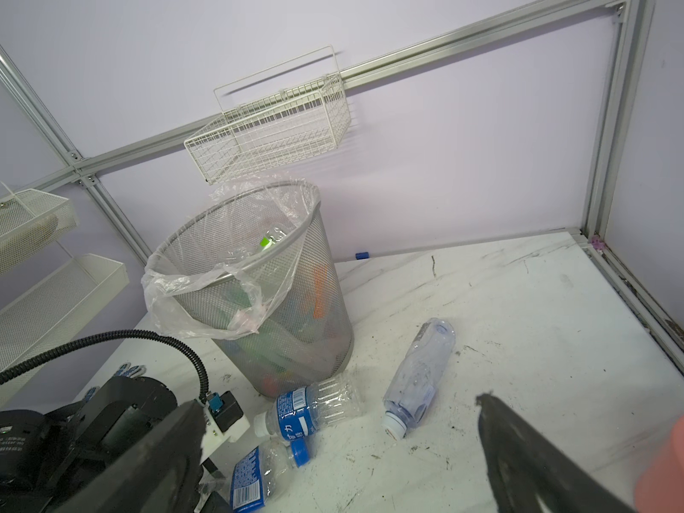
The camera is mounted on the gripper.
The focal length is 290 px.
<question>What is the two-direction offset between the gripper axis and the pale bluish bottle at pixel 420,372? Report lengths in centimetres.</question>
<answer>right: 12.5 cm, down: 25.1 cm</answer>
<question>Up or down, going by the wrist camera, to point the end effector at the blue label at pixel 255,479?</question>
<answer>down</answer>
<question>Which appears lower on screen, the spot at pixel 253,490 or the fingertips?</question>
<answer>the spot at pixel 253,490</answer>
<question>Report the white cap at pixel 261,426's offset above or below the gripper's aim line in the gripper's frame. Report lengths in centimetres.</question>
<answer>down: 33.0 cm</answer>
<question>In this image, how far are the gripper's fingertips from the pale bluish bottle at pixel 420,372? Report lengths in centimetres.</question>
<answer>around 36.5 cm</answer>
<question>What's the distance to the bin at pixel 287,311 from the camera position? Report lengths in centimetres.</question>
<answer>around 38.5 cm</answer>
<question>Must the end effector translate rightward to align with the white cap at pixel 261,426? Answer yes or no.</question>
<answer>no</answer>
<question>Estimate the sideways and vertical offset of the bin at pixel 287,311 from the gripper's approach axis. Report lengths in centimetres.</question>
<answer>left: 6.3 cm, down: 15.6 cm</answer>
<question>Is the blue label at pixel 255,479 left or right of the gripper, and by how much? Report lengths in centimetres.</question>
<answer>left: 10.7 cm</answer>
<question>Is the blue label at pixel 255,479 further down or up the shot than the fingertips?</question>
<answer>down</answer>
